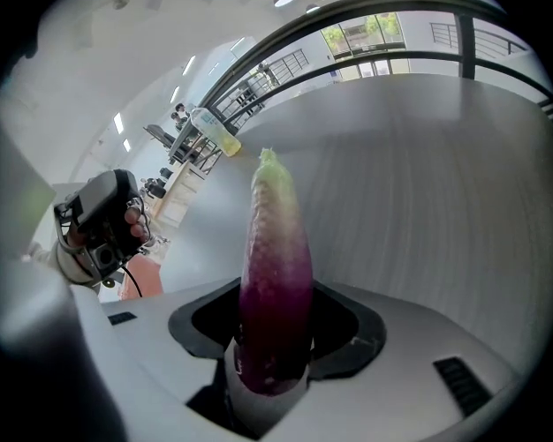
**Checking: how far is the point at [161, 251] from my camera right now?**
124.8 inches

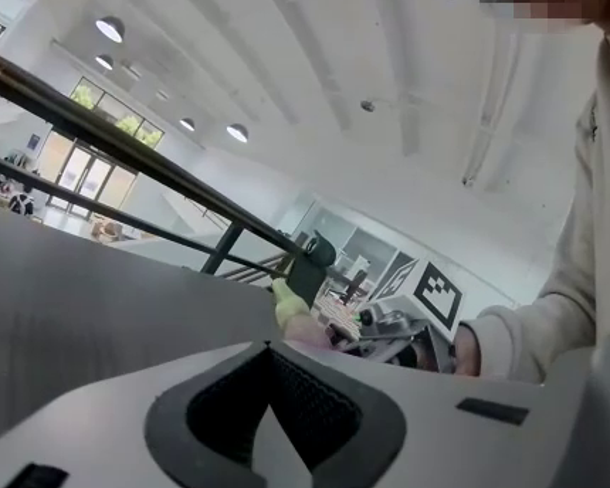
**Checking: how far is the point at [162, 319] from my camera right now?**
13.8 inches

